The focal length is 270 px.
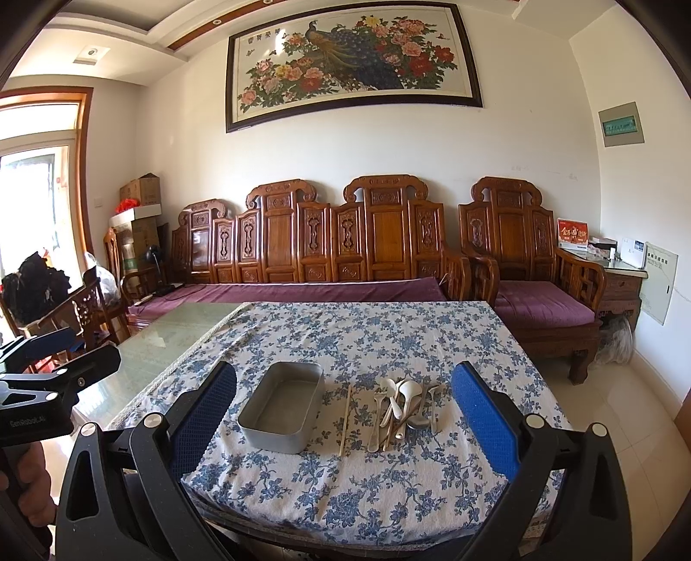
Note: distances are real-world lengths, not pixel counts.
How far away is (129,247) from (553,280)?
3.104 meters

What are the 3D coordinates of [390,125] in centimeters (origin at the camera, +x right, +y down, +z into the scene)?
(29.6, -106.0, 144.5)

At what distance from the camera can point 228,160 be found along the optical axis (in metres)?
1.701

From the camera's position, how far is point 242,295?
60.01 inches

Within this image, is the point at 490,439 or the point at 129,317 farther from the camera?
the point at 129,317

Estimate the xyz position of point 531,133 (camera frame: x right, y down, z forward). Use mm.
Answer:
(1279, -1074, 1228)

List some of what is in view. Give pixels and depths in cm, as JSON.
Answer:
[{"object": "grey metal tin", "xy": [283, 406], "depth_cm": 50.6}]

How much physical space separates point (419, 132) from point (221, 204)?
58.73 inches

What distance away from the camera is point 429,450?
0.373m

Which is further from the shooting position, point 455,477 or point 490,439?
point 455,477

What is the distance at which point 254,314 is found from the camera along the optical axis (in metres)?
0.945

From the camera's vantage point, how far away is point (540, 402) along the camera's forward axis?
409 mm

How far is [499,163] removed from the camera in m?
1.371

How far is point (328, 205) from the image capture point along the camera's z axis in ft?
5.383

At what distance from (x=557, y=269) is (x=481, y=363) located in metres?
1.294

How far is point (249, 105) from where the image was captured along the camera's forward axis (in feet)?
4.983

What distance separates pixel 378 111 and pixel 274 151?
764mm

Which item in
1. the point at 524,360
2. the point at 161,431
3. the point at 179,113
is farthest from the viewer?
the point at 179,113
